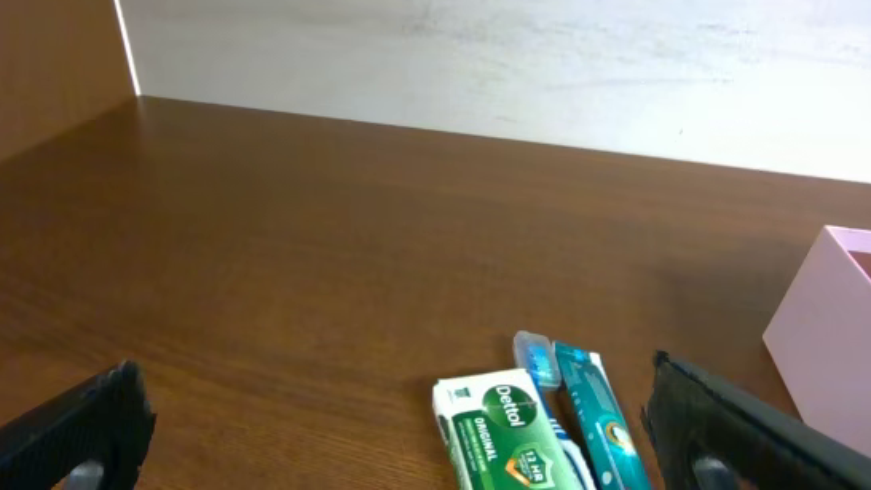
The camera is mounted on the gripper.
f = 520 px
Which half of the frame is the better place to drop a tool that must not touch the teal toothpaste tube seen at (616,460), left or right? left
Quick one, camera's view: which side of the teal toothpaste tube is closer to the gripper, left or right? left
